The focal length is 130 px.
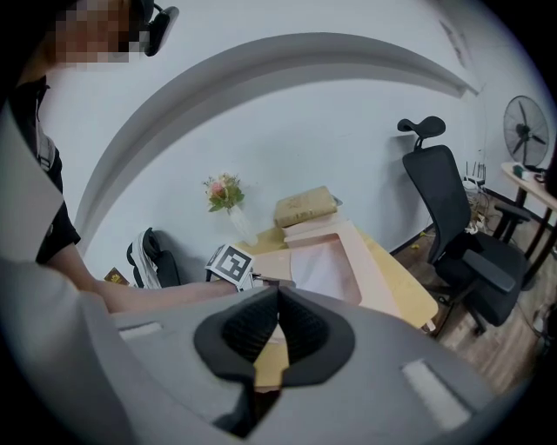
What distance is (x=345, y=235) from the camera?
364mm

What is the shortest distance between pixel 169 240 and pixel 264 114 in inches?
33.83

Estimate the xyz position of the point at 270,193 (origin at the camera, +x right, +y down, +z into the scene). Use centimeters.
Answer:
(-4.1, -13.6, 61.8)

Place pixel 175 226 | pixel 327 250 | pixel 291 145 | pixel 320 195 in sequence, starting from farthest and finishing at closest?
1. pixel 175 226
2. pixel 291 145
3. pixel 320 195
4. pixel 327 250

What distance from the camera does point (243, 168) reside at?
55.5 centimetres

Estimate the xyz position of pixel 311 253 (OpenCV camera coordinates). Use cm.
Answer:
(11.2, 11.0, 43.9)

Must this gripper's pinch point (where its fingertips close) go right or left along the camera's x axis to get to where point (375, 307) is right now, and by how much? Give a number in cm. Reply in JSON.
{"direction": "right", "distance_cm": 17.9}

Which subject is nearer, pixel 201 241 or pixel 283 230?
pixel 283 230

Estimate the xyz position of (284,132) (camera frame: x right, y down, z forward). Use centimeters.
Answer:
(2.3, -38.9, 50.7)

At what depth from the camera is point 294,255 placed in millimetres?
465

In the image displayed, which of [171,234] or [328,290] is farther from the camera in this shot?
[171,234]

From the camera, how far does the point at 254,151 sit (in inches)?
20.87

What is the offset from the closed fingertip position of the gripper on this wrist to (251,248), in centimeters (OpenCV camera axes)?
(-12.6, 7.4, 51.0)

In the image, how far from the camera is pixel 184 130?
1.455ft

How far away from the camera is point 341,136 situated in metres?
0.531

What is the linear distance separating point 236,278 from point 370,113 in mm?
900

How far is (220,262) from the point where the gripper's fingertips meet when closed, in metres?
0.148

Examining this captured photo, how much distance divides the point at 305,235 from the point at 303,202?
0.130 m

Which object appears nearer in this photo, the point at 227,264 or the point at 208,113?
the point at 227,264

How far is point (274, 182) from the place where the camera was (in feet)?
1.958

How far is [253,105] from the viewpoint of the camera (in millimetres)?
443

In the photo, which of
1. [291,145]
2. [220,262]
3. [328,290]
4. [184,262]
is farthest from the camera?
[184,262]

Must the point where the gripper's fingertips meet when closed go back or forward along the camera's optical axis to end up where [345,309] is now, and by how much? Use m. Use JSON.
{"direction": "back", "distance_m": 0.041}

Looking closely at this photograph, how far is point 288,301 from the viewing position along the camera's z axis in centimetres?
9.0

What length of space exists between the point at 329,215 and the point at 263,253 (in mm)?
308

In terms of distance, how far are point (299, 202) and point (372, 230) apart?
64.9cm

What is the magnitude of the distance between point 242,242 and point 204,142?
20.60 inches
